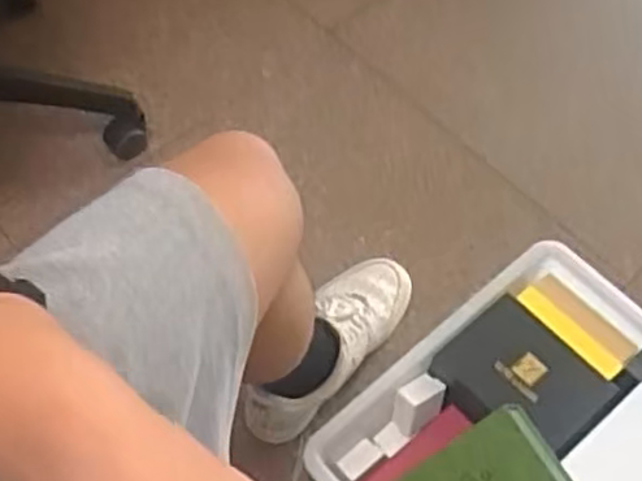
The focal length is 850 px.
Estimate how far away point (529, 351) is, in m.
0.975
